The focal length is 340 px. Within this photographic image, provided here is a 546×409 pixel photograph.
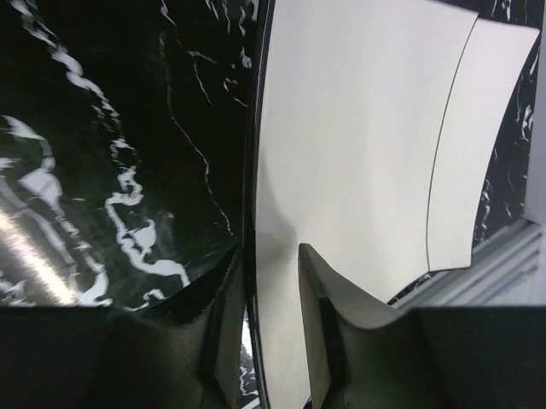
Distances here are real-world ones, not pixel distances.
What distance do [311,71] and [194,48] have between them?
7.3 centimetres

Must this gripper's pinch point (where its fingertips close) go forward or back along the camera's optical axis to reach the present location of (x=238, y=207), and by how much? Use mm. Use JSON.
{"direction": "forward", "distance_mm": 85}

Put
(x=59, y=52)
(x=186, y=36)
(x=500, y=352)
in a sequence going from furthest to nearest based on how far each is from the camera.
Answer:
(x=186, y=36) → (x=59, y=52) → (x=500, y=352)

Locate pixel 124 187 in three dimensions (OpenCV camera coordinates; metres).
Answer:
(-0.090, -0.012, 0.196)

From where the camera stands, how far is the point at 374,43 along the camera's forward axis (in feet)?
0.571

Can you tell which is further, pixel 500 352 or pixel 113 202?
pixel 113 202

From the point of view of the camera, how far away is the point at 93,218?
19.4 cm

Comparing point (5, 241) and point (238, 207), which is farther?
point (238, 207)

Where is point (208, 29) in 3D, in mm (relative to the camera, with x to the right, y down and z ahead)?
(-38, -101, 186)

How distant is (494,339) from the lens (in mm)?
32

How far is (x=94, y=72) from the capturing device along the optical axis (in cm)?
17.0

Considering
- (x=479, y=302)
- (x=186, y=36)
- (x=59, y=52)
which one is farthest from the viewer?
(x=479, y=302)

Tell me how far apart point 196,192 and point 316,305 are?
0.487ft

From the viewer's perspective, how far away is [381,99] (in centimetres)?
18.9

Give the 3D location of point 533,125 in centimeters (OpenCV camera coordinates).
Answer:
(27.6, -8.9, 35.5)

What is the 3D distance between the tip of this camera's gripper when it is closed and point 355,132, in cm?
8.4

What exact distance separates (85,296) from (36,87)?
0.123 m

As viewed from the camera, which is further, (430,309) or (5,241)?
(5,241)

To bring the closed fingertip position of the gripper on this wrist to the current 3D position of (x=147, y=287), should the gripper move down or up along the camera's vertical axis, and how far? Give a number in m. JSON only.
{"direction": "down", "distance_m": 0.034}

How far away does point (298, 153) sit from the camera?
16.7 cm

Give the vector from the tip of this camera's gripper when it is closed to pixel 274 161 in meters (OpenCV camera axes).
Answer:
(0.001, -0.042, 0.011)

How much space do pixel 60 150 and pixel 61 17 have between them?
0.064 metres

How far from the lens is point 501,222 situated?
39.3 cm

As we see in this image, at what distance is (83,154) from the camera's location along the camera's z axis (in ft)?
0.592

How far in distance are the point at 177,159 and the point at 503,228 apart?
395 mm

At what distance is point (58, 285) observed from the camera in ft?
0.650

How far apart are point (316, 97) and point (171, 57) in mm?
85
